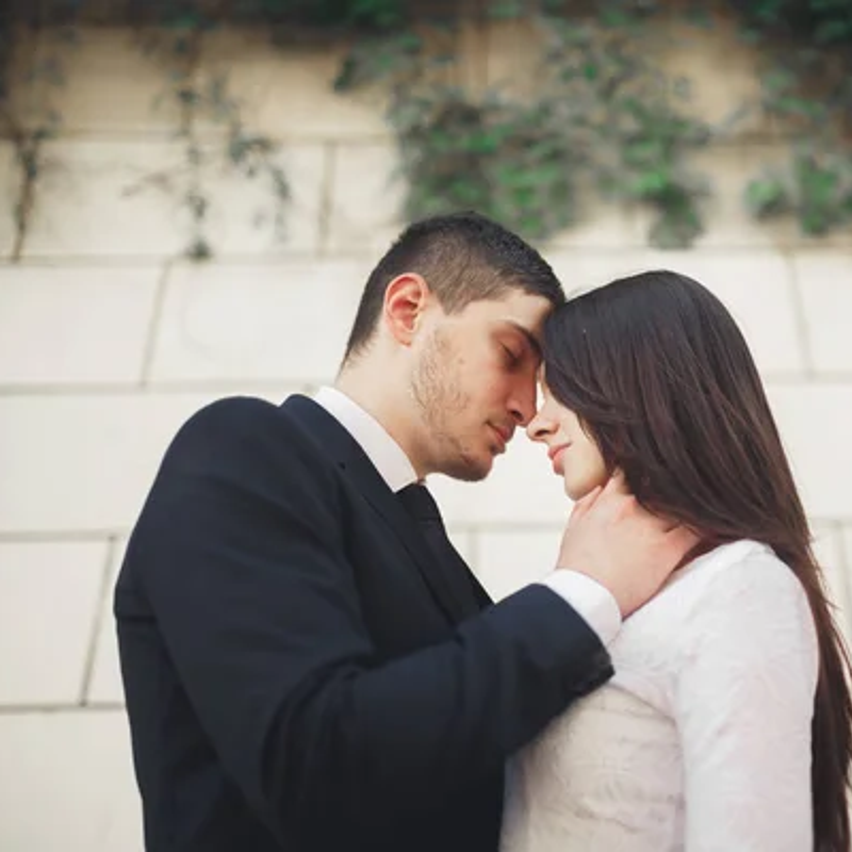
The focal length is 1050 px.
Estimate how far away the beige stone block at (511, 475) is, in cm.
283.8
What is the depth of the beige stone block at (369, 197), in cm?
321.1
